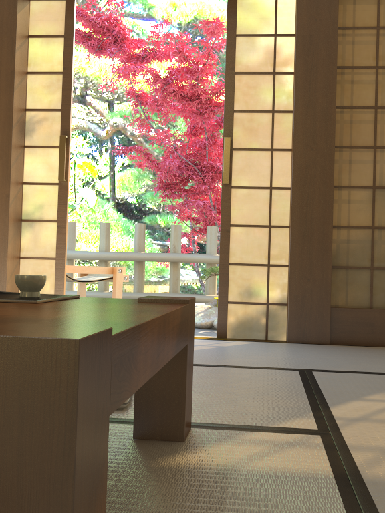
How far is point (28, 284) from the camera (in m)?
1.412
